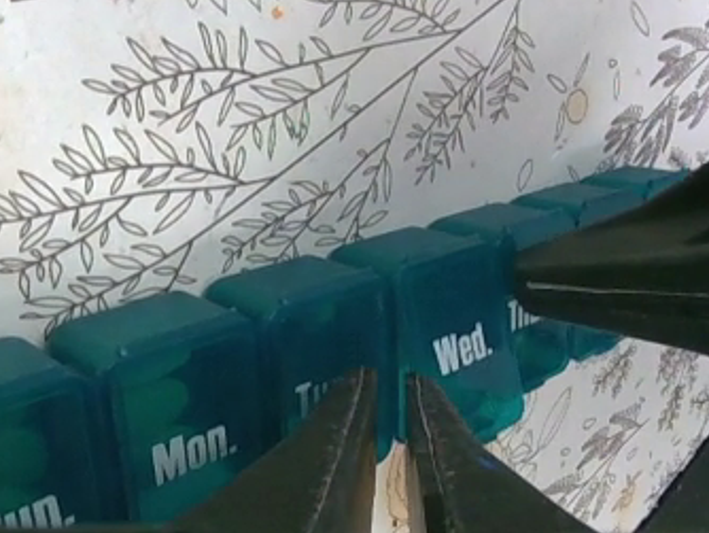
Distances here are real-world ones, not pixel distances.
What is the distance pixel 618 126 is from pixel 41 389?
0.17 m

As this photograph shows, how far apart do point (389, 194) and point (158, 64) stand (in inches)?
2.33

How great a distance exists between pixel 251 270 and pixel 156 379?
0.04 metres

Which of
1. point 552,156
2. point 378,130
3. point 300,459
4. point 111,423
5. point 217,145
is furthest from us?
point 552,156

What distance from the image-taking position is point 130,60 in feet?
0.44

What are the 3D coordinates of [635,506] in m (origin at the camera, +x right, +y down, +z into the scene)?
(0.102, 0.087, 0.294)

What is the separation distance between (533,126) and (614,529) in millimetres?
158

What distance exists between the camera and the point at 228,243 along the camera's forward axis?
0.15m

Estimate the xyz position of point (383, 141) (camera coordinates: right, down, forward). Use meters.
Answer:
(0.006, -0.026, 0.174)

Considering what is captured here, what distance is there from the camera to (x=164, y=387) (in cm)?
12.4

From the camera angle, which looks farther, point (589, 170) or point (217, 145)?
point (589, 170)

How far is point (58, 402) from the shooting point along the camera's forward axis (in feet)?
0.37

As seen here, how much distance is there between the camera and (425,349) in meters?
0.15

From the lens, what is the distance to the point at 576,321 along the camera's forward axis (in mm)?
160

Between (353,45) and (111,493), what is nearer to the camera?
(111,493)

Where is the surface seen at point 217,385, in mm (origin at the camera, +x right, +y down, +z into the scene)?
(-21, 19, 130)

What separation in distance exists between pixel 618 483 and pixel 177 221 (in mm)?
200

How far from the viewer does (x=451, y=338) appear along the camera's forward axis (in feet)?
0.52

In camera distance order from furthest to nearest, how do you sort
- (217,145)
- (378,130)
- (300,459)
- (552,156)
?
(552,156) > (378,130) > (217,145) > (300,459)

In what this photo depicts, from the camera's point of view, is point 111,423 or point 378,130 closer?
point 111,423

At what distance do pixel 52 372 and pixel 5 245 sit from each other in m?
0.03

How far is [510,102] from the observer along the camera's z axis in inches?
7.78

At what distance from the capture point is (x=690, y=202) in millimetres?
162
